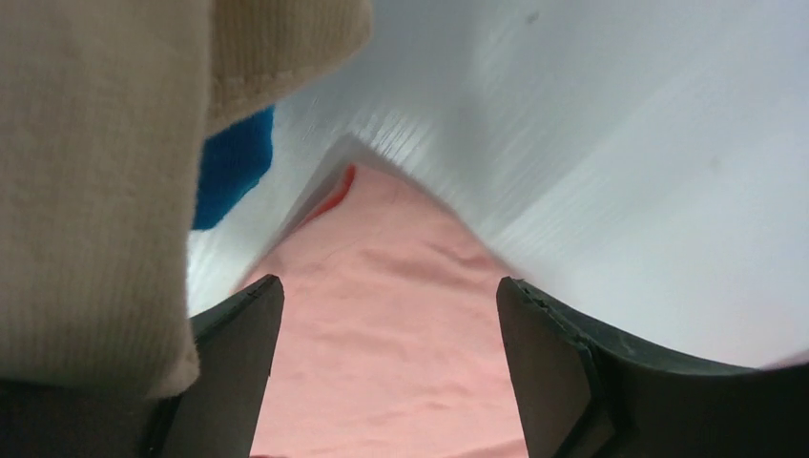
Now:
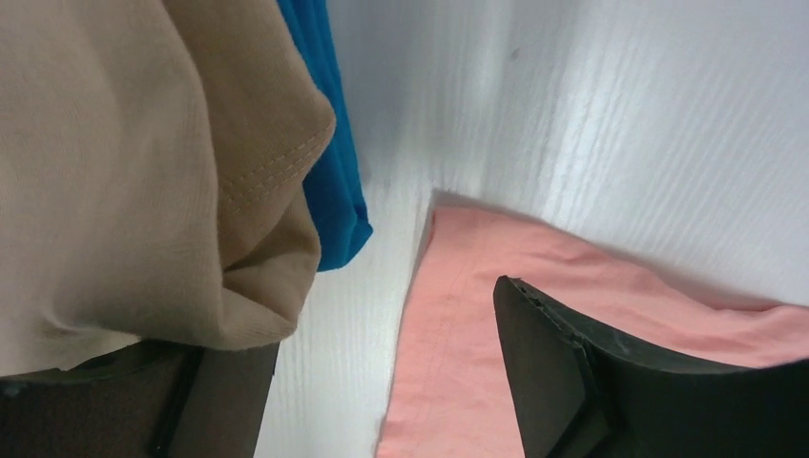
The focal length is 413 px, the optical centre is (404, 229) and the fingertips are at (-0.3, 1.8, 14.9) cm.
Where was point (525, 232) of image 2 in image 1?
[435, 220]
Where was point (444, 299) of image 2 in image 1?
[311, 268]
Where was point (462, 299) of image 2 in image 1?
[332, 272]
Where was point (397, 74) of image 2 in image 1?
out of view
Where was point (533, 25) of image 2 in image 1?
out of view
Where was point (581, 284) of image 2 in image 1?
[464, 286]
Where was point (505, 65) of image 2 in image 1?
[518, 24]
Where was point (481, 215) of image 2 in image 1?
[403, 189]
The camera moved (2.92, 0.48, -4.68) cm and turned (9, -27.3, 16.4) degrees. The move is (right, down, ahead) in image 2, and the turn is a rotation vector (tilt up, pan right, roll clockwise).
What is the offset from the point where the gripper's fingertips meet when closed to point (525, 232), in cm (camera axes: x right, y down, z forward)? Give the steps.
In image 1: (435, 220)
Lens distortion: small
With the camera's turn undone = (435, 220) rotated by (-9, 27.3, -16.4) degrees = (662, 248)
Disparity in x = 662 - 525 = 137 px
Pixels from centre = 662 - 404 = 258 px
Depth = (focal length × move right - pixels from centre × move ahead) / disparity = (413 × 2.92 - 258 × (-4.68)) / 137 = (1205.96 - (-1207.44)) / 137 = 2413.4 / 137 = 17.6 cm
Right of the camera = (x - centre x) × depth / focal length = (525 - 404) × 17.6 / 413 = 5.2 cm
Down from the camera = (y - centre y) × depth / focal length = (232 - 229) × 17.6 / 413 = 0.1 cm
Offset = (right, down, depth) - fingertips = (5.2, 0.1, 17.6) - (-0.3, 1.8, 14.9) = (5.5, -1.7, 2.7) cm
Between the fingers? no
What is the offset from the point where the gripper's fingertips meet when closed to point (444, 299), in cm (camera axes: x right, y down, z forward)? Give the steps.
In image 1: (311, 268)
Lens distortion: small
With the camera's turn undone = (311, 268) rotated by (-9, 27.3, -16.4) degrees = (535, 333)
Disparity in x = 535 - 444 = 91 px
Pixels from centre = 535 - 404 = 131 px
Depth = (focal length × move right - pixels from centre × move ahead) / disparity = (413 × 2.92 - 131 × (-4.68)) / 91 = (1205.96 - (-613.08)) / 91 = 1819.04 / 91 = 20.0 cm
Right of the camera = (x - centre x) × depth / focal length = (444 - 404) × 20.0 / 413 = 1.9 cm
Down from the camera = (y - centre y) × depth / focal length = (299 - 229) × 20.0 / 413 = 3.4 cm
Offset = (right, down, depth) - fingertips = (1.9, 3.4, 20.0) - (-0.3, 1.8, 14.9) = (2.2, 1.6, 5.1) cm
Between the fingers? no
